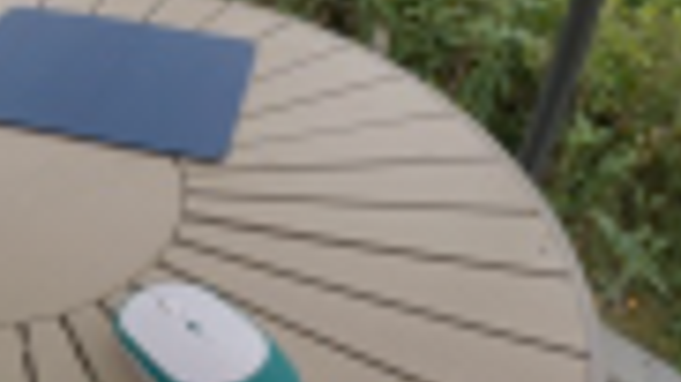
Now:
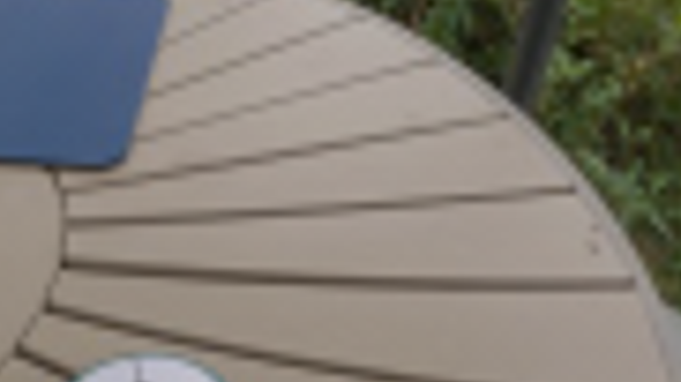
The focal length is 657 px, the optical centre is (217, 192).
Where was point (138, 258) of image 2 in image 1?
[235, 219]
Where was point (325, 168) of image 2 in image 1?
[362, 178]
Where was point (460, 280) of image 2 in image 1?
[445, 257]
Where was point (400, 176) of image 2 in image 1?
[413, 189]
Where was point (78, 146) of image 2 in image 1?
[192, 143]
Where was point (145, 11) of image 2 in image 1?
[239, 54]
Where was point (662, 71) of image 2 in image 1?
[677, 144]
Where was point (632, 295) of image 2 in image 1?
[570, 285]
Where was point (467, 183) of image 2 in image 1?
[461, 199]
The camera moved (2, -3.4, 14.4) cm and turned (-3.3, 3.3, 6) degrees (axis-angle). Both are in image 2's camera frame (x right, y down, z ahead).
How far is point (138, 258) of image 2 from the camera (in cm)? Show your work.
Same point in image 1: (235, 219)
Lens distortion: small
Corrected for the turn = (235, 219) rotated by (3.3, -3.3, -6) degrees = (198, 181)
Disparity in y = 181 − 258 = -77 px
Pixels from centre = 181 − 192 = -11 px
Depth = (focal length × move down − pixels from centre × move ahead) / disparity = (657 × (-3.4) − (-11) × 14.4) / (-77) = (-2233.8 − (-158.4)) / (-77) = -2075.4 / (-77) = 27.0 cm
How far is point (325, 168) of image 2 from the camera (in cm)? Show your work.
Same point in image 1: (362, 178)
Lens distortion: small
Corrected for the turn = (362, 178) rotated by (3.3, -3.3, -6) degrees = (319, 127)
Disparity in y = 127 − 168 = -41 px
Pixels from centre = 127 − 192 = -65 px
Depth = (focal length × move down − pixels from centre × move ahead) / disparity = (657 × (-3.4) − (-65) × 14.4) / (-41) = (-2233.8 − (-936)) / (-41) = -1297.8 / (-41) = 31.7 cm
